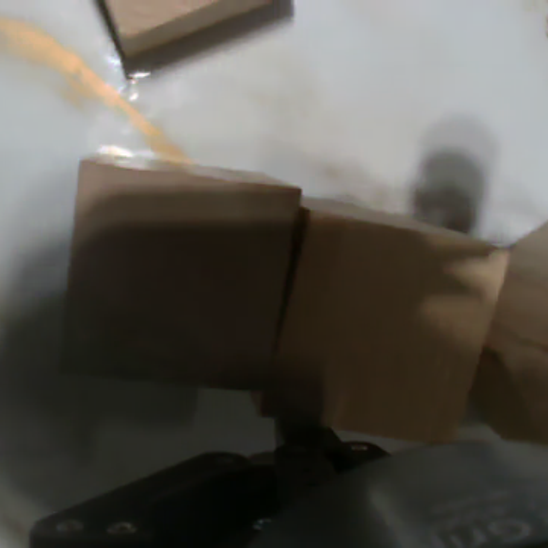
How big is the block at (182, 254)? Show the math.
Actual size ≈ 5.8 cm
Edge pixels: (169, 380), (191, 167)
Apparent size = √((191 − 169)² + (380 − 167)²) = 214 px
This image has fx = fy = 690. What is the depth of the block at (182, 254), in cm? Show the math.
Depth = focal length × actual size / apparent size = 690 × 5.8 / 214 = 18.7 cm
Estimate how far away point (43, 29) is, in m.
0.22
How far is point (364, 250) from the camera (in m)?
0.19
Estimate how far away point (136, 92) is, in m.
0.23
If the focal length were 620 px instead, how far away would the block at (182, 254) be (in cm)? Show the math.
Depth = focal length × actual size / apparent size = 620 × 5.8 / 214 = 16.8 cm
